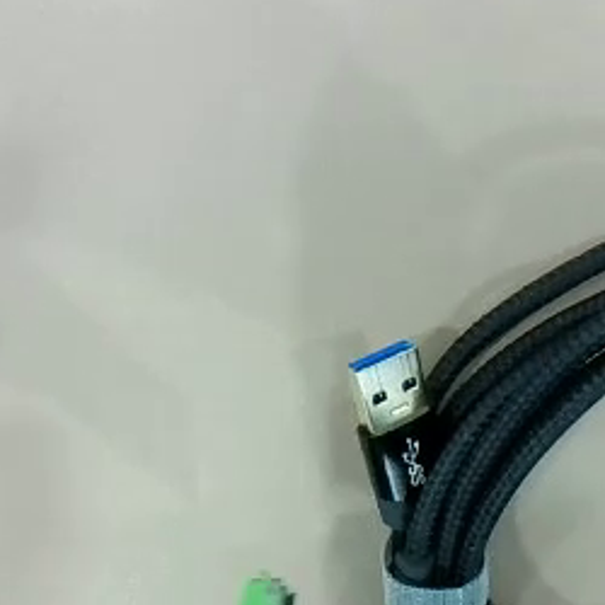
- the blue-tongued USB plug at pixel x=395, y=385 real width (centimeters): 1.3
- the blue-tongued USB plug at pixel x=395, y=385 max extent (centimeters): 2.8
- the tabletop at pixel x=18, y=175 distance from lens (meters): 0.147
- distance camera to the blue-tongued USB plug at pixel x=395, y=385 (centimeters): 14.7
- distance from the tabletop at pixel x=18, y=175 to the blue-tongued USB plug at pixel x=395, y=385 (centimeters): 8.2
